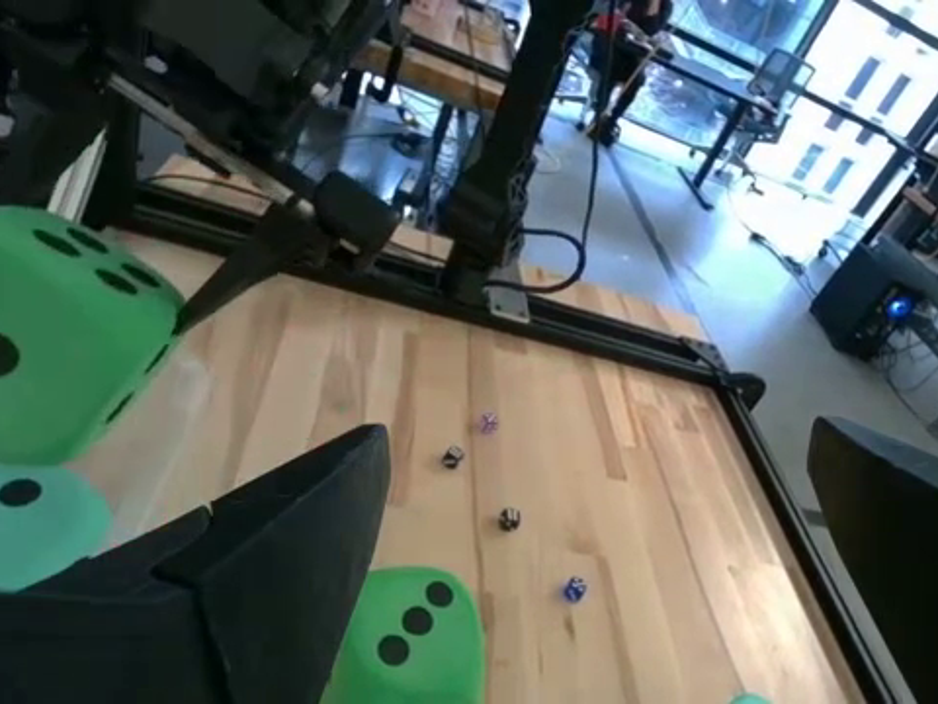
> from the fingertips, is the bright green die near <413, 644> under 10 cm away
no
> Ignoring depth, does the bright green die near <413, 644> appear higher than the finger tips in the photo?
no
